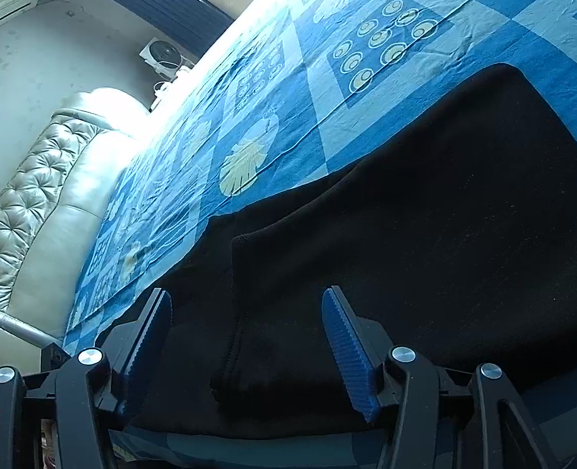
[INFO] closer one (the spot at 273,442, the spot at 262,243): the spot at 273,442
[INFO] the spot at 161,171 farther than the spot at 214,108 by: 12.5cm
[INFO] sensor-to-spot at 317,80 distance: 37.0cm
